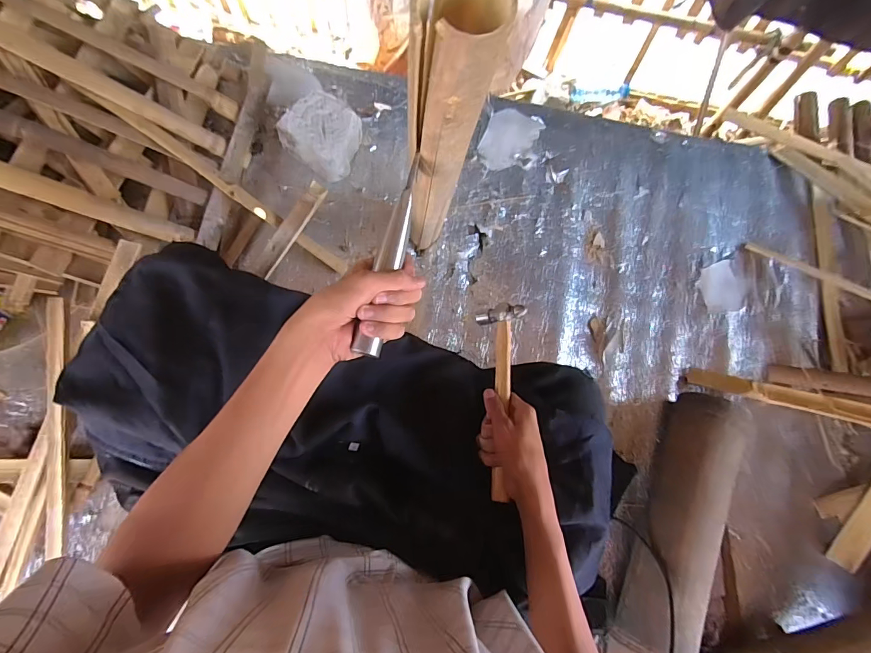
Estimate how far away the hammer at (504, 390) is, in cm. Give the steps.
Opposite edges: (513, 304), (494, 501)
Physical span parallel to the image plane ≈ 27.1 cm
Span in pixels = √((513 - 494)² + (501 - 304)²) = 198 px
Focal length ≈ 420 px
Distance = focal length × physical span / span in pixels = 420 × 27.1 / 198 = 57.5 cm
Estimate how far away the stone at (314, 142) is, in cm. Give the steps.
Opposite edges: (280, 116), (349, 174)
Physical span parallel to the image plane ≈ 16.8 cm
Span in pixels = √((349 - 280)² + (174 - 116)²) = 90 px
Distance = focal length × physical span / span in pixels = 420 × 16.8 / 90 = 78.4 cm
